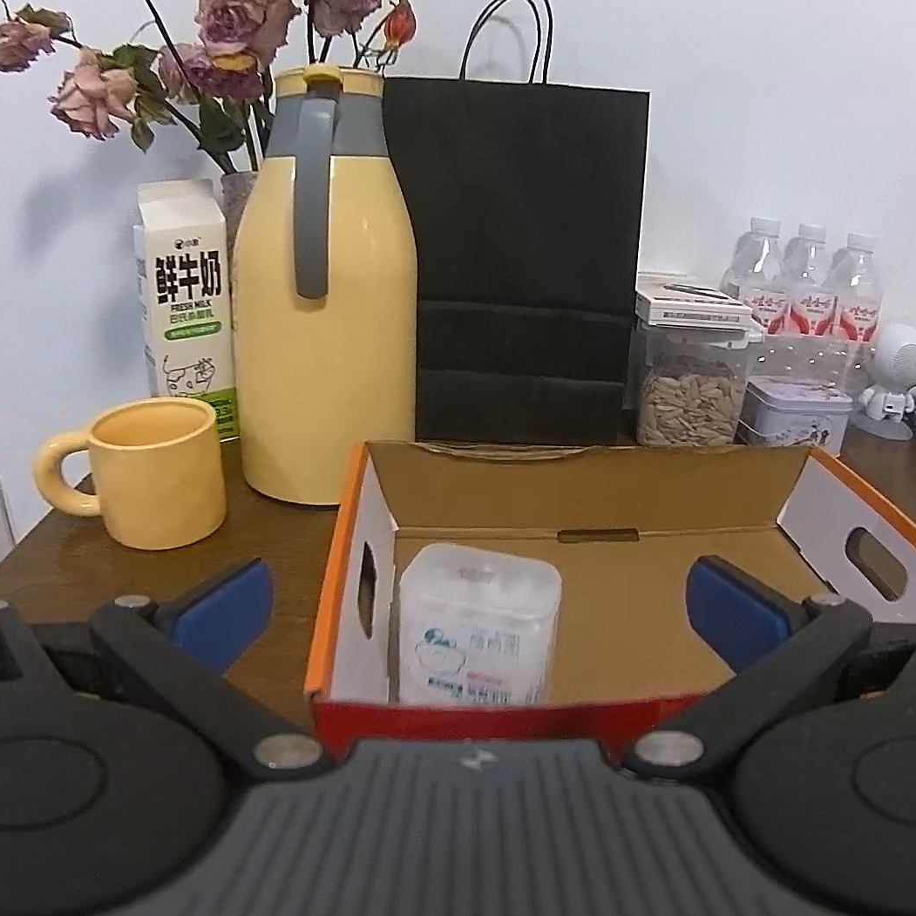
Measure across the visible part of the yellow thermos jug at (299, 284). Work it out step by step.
Actual size ≈ 13.2 cm
Endpoints: (233, 284), (416, 284)
Size in pixels = 416 - 233 = 183 px
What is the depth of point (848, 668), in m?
0.079
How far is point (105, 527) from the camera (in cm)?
40.7
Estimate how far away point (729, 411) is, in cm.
58.2
